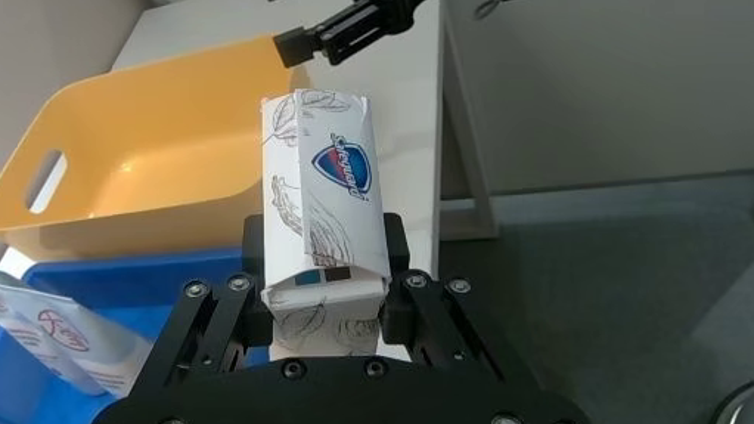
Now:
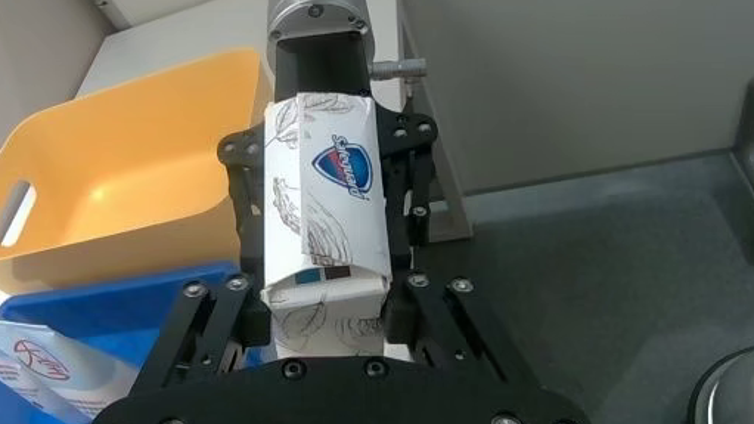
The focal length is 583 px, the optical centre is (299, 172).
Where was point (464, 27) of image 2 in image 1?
[506, 24]
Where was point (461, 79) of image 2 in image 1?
[498, 77]
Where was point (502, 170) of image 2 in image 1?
[533, 173]
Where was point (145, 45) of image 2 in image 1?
[182, 22]
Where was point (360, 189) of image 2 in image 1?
moved
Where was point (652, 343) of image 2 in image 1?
[674, 360]
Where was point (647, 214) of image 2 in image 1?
[679, 229]
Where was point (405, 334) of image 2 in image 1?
on the gripper
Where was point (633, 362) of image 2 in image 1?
[653, 378]
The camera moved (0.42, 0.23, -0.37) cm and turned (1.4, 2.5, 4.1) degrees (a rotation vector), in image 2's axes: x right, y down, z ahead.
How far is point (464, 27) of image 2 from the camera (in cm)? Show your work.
Same point in image 1: (506, 24)
Lens distortion: small
With the camera's turn undone = (506, 24) rotated by (-1.4, -2.5, -4.1) degrees = (466, 28)
Disparity in x = 466 - 464 = 2 px, too small to triangulate
Depth by eye: about 93.9 cm
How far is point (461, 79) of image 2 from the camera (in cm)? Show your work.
Same point in image 1: (498, 77)
Lens distortion: small
With the camera's turn undone = (498, 77) rotated by (-1.4, -2.5, -4.1) degrees = (463, 80)
Disparity in x = 463 - 461 = 2 px, too small to triangulate
Depth by eye: about 102.2 cm
